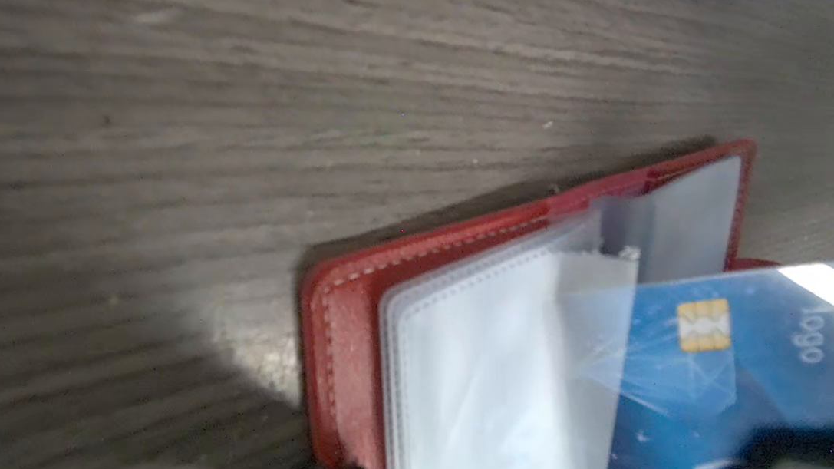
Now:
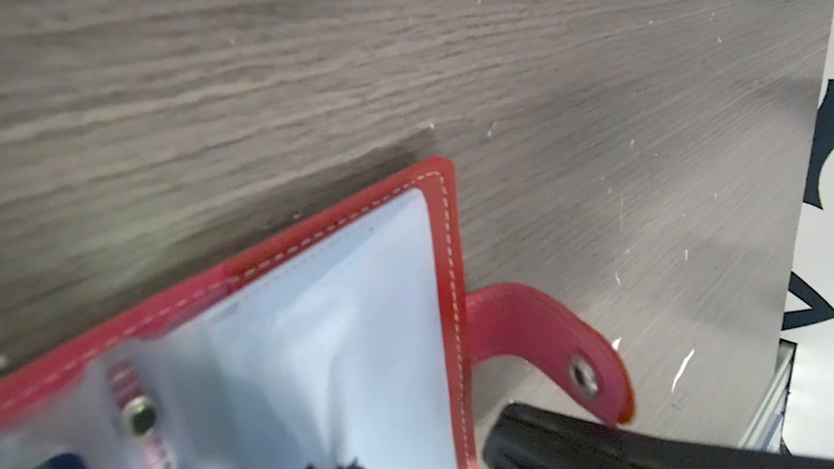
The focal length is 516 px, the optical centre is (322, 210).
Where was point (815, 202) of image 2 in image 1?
out of view
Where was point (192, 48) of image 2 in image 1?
[665, 38]
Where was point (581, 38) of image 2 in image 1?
[819, 106]
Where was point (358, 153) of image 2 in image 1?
[702, 137]
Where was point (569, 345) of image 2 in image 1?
moved
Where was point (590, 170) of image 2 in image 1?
[798, 215]
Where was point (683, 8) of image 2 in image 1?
out of view
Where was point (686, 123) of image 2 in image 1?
out of view
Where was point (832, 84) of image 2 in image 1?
out of view
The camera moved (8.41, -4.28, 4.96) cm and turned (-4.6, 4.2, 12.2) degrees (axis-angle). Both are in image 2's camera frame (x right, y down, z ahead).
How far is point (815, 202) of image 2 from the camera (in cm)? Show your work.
Match in image 1: out of view, so can't triangulate
Estimated depth ~ 50.3 cm
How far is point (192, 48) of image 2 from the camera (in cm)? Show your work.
Match in image 1: (665, 38)
Lens distortion: small, but non-square pixels can throw off triangulation
Estimated depth ~ 7.9 cm
